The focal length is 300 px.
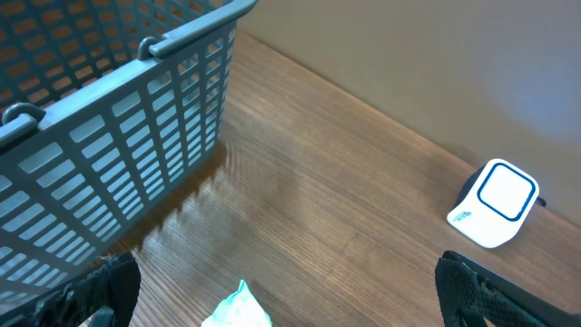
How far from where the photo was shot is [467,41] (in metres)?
0.47

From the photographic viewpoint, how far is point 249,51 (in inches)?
27.10

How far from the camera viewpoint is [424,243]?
0.48 meters

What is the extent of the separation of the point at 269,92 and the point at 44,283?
47.2 centimetres

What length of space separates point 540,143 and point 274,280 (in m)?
0.50

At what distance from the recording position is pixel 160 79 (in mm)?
255

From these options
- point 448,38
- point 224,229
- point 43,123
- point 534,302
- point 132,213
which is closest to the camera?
point 534,302

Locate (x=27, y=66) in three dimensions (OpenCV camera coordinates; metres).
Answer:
(-0.359, -0.133, 0.398)

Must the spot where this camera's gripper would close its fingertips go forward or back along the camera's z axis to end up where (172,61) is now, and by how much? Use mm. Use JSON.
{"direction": "forward", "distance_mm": 145}

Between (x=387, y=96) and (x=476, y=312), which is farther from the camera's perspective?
(x=387, y=96)

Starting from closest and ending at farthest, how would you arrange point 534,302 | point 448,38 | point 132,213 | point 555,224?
point 534,302 < point 132,213 < point 448,38 < point 555,224

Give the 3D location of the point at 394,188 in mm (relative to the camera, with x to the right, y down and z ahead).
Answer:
(189, 45, 538)

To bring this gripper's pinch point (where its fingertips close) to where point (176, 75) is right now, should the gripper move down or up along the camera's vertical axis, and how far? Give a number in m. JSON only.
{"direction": "up", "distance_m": 0.114}

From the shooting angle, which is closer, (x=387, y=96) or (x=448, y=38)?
(x=448, y=38)

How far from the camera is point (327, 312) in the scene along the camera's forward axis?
0.40 metres

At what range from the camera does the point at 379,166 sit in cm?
56.0

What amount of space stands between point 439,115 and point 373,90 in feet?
0.46

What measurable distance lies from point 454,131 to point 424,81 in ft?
0.40

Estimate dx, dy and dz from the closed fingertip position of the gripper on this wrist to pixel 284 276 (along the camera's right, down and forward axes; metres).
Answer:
(-0.008, 0.126, 0.322)

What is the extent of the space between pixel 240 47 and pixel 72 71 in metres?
0.35

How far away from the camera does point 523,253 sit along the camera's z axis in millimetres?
507

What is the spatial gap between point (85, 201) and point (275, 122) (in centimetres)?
36.3

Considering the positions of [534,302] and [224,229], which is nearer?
[534,302]

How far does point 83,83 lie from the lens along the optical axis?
0.48 m

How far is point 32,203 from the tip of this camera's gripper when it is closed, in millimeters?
233

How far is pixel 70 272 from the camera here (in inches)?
13.24

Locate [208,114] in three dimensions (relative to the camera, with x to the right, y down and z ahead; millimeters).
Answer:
(-108, -64, 384)
